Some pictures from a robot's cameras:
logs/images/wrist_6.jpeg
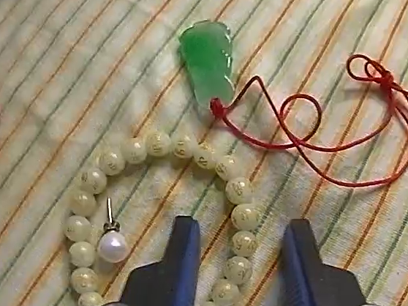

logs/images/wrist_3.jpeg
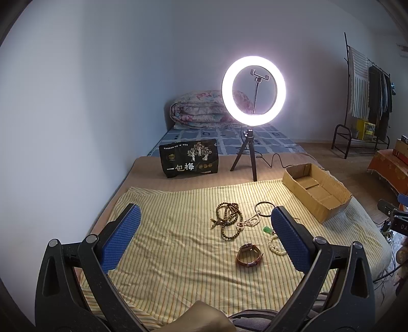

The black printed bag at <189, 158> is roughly 12.8 centimetres across.
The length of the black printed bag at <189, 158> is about 23.8 centimetres.
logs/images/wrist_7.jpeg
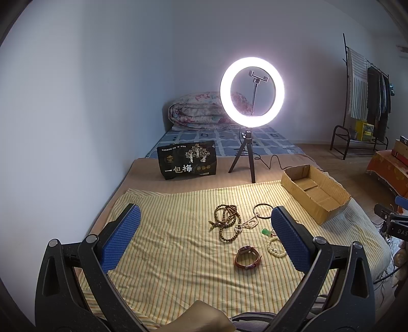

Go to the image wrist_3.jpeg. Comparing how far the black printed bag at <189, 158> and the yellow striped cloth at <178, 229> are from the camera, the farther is the black printed bag.
